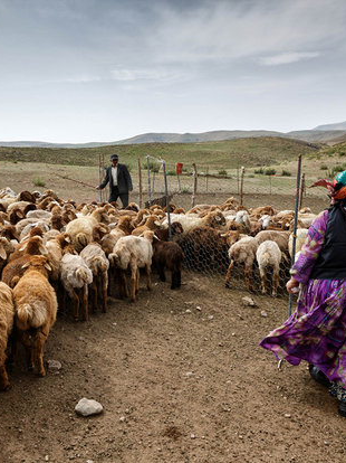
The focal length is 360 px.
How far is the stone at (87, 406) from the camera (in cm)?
393.0
